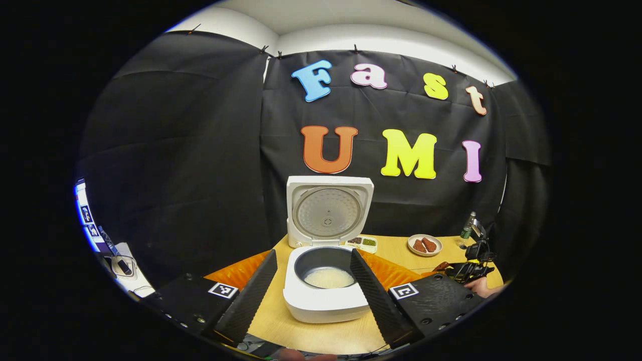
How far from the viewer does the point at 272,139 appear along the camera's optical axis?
88.8 centimetres

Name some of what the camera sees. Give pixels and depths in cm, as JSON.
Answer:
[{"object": "rice cooker", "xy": [325, 295], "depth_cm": 24.2}]

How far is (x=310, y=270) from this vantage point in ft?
1.492

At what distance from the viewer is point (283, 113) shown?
2.834 ft

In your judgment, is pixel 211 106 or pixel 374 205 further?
pixel 374 205

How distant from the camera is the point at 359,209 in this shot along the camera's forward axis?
0.445m

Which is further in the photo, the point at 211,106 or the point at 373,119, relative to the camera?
the point at 373,119

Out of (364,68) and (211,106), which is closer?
(211,106)

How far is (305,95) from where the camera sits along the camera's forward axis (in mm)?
834

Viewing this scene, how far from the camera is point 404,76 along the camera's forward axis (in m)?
0.675

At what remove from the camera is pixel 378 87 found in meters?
0.742

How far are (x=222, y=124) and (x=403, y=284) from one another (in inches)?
35.32

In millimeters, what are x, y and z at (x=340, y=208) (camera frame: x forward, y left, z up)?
(441, -58, -84)

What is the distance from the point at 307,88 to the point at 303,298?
107.7cm

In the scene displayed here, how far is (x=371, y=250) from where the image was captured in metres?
0.637

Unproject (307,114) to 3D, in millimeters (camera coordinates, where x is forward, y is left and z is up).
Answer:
(856, 75, 454)

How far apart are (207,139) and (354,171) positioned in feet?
2.609

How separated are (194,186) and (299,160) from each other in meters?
0.591
